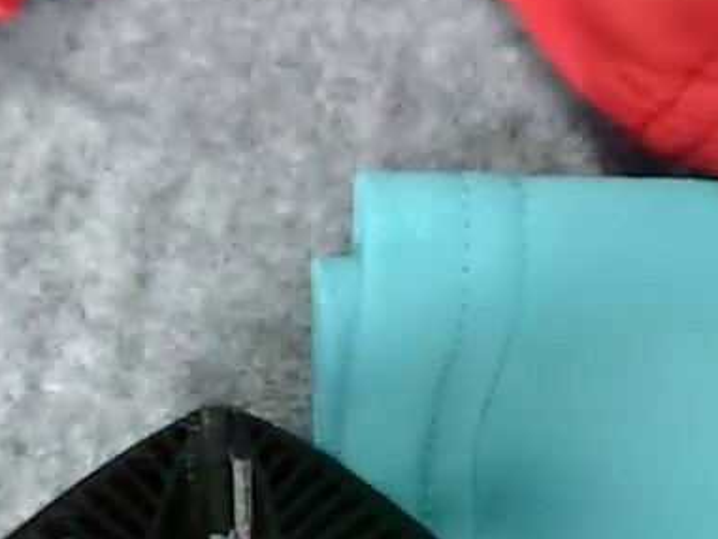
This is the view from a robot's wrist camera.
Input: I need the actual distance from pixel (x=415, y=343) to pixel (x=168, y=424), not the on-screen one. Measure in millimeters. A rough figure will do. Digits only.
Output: 35
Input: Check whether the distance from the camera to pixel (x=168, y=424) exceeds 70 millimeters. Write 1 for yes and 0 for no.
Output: 1
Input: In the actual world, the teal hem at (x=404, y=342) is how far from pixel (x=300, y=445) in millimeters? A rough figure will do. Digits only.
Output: 19
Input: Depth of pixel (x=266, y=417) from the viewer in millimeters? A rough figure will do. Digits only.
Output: 116
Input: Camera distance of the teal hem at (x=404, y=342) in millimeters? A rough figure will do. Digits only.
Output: 112
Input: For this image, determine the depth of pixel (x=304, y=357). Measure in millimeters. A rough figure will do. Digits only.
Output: 114
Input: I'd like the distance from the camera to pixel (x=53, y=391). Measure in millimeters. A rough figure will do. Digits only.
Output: 112
